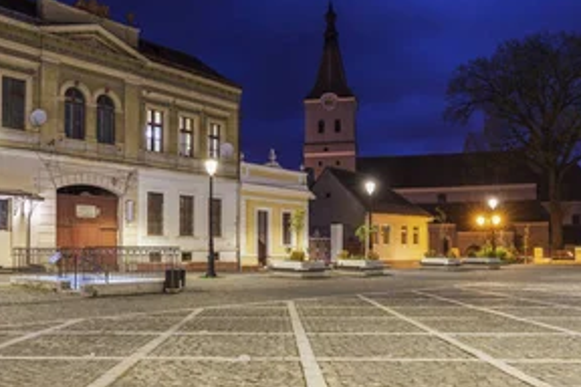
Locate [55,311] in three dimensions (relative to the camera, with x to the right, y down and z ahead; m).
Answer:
(-4.94, 2.48, 11.03)

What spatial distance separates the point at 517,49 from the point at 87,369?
3947cm

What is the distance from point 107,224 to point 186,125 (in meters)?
7.29

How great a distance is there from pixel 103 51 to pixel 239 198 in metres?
10.3

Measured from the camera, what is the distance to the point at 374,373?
582 centimetres

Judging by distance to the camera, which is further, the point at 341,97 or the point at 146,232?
the point at 341,97

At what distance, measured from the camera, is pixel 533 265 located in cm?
4115

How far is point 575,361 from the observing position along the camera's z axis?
21.8 feet

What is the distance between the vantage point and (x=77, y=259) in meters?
16.7

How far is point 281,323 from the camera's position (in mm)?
9671

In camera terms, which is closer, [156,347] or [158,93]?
[156,347]

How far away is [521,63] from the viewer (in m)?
39.0

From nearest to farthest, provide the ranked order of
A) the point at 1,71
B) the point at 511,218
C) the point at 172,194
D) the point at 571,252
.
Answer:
the point at 1,71
the point at 172,194
the point at 571,252
the point at 511,218

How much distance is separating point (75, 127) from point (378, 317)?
18.6 m

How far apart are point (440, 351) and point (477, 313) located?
4.83 m

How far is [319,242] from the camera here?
41348 millimetres

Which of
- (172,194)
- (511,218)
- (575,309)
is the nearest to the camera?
(575,309)

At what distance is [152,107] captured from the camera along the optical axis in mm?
27491

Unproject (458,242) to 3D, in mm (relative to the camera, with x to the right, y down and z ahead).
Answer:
(17544, 5408, 59982)

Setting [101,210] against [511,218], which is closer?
[101,210]

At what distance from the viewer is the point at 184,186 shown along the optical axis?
91.7 feet

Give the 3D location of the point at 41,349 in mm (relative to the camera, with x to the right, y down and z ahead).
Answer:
(-3257, 2041, 6808)

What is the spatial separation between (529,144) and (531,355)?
37.4m
